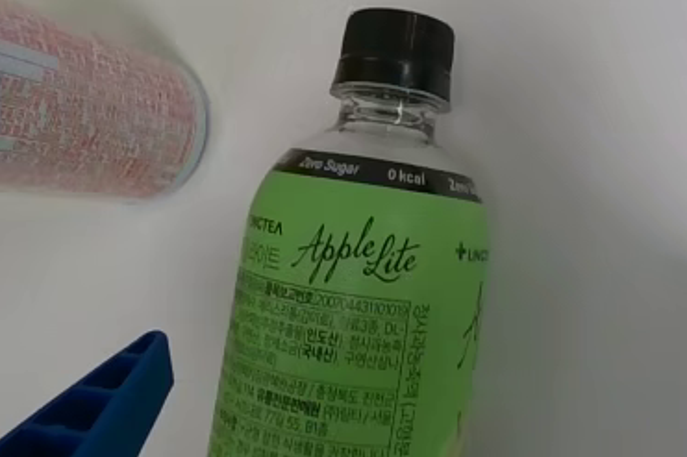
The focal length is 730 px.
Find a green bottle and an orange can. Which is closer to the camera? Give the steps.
Green bottle: pixel (352, 450), depth ≈ 15.6 cm
Orange can: pixel (89, 100), depth ≈ 19.7 cm
Comparison: 15.6 < 19.7
Closer: green bottle
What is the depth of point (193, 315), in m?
0.242
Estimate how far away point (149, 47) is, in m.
0.266
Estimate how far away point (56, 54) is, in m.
0.189
